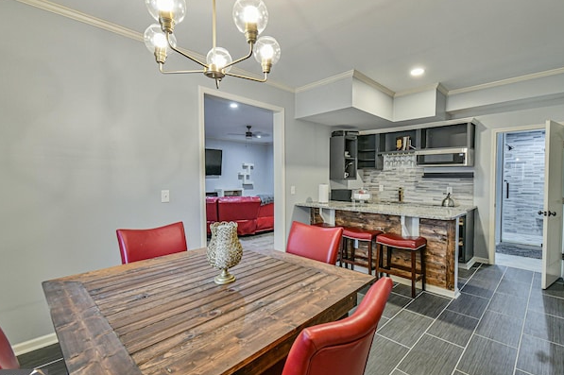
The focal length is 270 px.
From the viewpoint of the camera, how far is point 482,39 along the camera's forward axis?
2456mm

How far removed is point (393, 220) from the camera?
3.31 meters

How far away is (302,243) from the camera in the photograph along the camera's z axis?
207 centimetres

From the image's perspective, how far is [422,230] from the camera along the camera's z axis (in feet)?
10.0

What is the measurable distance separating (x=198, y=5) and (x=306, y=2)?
83 centimetres

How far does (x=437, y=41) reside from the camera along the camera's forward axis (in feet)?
8.22

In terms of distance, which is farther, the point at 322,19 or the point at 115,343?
the point at 322,19

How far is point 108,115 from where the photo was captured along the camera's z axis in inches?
93.1

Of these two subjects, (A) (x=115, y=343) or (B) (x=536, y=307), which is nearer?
(A) (x=115, y=343)

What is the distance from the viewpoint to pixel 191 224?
9.51ft

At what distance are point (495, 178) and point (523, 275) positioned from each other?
1.37m

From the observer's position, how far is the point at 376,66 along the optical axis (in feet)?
10.2

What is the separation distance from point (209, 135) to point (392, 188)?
5859mm

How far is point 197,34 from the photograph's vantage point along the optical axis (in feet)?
8.21

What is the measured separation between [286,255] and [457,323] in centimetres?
180

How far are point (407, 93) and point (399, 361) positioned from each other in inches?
137

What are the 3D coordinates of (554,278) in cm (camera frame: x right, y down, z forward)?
(337, 112, 319)

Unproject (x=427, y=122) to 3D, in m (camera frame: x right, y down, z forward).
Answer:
(2.34, -1.04, 4.20)

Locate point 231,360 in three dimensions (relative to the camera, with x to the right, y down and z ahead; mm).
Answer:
(-153, 534, 828)

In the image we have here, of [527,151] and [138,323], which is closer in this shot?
[138,323]

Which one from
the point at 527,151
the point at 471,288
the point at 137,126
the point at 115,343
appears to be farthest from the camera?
the point at 527,151

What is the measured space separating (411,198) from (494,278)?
5.35ft

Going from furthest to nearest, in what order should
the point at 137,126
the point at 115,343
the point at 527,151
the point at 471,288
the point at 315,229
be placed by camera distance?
the point at 527,151
the point at 471,288
the point at 137,126
the point at 315,229
the point at 115,343
